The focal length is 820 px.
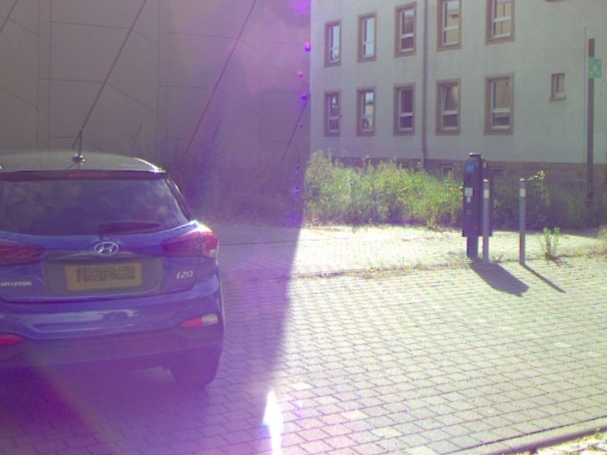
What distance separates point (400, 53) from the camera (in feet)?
120

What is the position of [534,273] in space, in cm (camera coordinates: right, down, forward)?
(273, 51, 983)

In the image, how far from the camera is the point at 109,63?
60.2ft

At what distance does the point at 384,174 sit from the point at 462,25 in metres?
18.4

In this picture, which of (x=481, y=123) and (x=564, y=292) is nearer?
(x=564, y=292)

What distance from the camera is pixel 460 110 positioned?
109ft

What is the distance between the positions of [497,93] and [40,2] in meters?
24.7

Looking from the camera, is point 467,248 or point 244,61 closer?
point 467,248

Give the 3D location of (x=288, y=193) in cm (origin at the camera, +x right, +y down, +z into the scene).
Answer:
(-30, -66, 1625)

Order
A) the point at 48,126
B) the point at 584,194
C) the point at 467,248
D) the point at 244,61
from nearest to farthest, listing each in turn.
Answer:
the point at 467,248 → the point at 584,194 → the point at 48,126 → the point at 244,61

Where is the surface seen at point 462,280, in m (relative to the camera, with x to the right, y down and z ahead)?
(1.78, 0.55, 9.30)

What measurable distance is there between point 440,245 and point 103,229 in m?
7.85

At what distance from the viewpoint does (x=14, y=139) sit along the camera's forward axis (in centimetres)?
1744

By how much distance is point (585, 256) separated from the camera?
1132cm

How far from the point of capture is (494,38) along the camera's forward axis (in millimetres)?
31427

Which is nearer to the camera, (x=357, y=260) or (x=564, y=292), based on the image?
(x=564, y=292)

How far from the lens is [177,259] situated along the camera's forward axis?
4907 millimetres

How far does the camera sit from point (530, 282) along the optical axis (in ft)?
30.7

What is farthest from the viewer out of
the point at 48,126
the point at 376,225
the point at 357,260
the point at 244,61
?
the point at 244,61

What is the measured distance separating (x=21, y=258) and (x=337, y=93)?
37146 mm

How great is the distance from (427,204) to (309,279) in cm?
670

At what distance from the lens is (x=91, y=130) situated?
60.2 ft

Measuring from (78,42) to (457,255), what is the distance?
35.3ft
